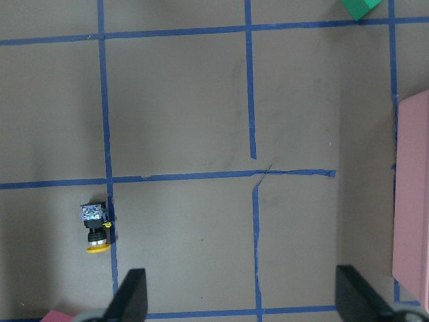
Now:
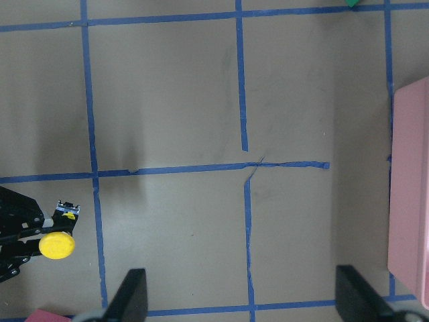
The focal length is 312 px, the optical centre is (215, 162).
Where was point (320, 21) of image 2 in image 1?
[327, 34]
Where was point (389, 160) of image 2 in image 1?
[393, 169]
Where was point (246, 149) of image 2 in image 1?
[254, 157]
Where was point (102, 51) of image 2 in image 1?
[117, 63]
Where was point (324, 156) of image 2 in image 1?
[330, 164]
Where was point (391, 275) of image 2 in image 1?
[395, 281]
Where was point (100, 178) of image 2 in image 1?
[114, 184]
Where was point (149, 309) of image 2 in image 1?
[160, 311]
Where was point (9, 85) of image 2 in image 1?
[29, 95]
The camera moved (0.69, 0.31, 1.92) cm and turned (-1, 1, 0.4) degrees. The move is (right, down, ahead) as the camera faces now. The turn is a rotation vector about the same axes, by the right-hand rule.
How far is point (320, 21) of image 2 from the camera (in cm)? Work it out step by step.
Same point in image 1: (327, 34)
Lens distortion: small
With the camera's turn undone = (327, 34) rotated by (1, -1, -0.4) degrees = (321, 28)
Shift in y = 28 - 21 = 7 px, too small to triangulate
Estimated depth ≈ 49.2 cm
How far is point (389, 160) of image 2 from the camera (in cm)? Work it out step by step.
Same point in image 1: (393, 169)
Lens distortion: small
With the camera's turn undone = (393, 169) rotated by (1, -1, -0.4) degrees = (386, 162)
Shift in x = 386 - 389 = -3 px, too small to triangulate
Estimated depth ≈ 50.7 cm
